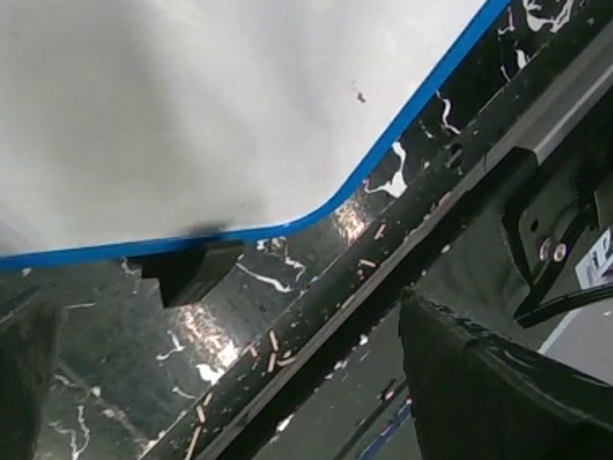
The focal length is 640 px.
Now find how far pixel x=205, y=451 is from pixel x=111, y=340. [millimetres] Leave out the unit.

87

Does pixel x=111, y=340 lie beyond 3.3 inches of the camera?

yes

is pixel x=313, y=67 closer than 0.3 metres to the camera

yes

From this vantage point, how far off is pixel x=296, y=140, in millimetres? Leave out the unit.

152

